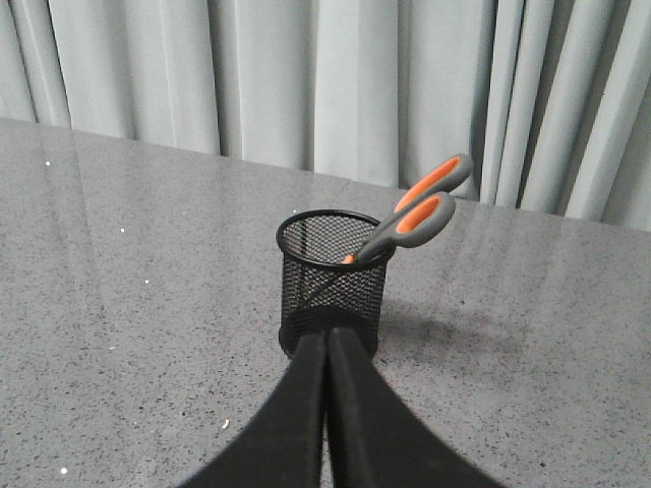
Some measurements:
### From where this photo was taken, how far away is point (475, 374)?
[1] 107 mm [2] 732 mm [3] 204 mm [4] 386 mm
4

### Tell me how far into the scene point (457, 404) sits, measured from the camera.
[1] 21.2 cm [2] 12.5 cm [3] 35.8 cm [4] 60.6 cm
3

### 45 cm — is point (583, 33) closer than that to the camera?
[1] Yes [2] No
2

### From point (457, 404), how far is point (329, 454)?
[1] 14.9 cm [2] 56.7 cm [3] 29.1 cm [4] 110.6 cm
3

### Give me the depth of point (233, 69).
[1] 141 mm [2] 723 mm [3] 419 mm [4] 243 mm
2

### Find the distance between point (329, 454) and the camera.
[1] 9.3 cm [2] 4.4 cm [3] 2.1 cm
1

